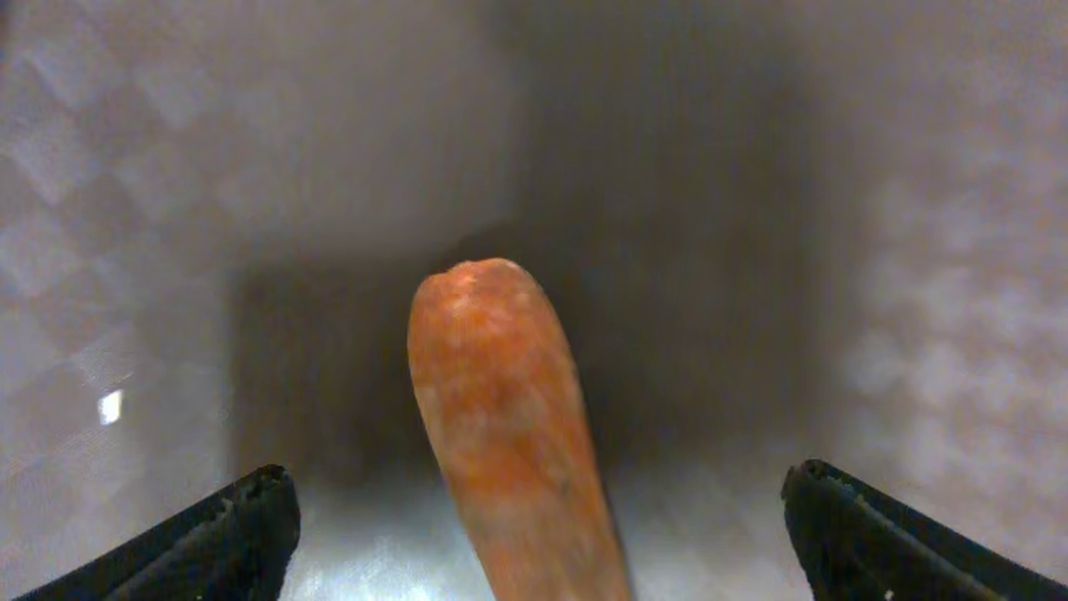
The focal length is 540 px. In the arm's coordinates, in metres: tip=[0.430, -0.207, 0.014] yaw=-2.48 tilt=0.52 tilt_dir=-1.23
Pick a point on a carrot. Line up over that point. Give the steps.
Carrot: at (499, 416)
Spot straight below the gripper: (533, 492)
Offset right in the picture ≈ -0.006 m
Offset up in the picture ≈ 0.014 m
Picture right, in the arm's axes = (cos(yaw), sin(yaw)) = (cos(-2.48), sin(-2.48)) = (-0.789, -0.614)
Picture up, in the arm's axes = (-sin(yaw), cos(yaw)) = (0.614, -0.789)
Move = offset right * picture right + offset up * picture up = -0.006 * (-0.789, -0.614) + 0.014 * (0.614, -0.789) = (0.013, -0.007) m
Goal = tip + move = (0.430, -0.207) + (0.013, -0.007) = (0.443, -0.214) m
Length of the move = sqrt(0.013^2 + (-0.007)^2) = 0.015 m
Lined up to begin with (within 0.02 m)? 0.015 < 0.02, so yes
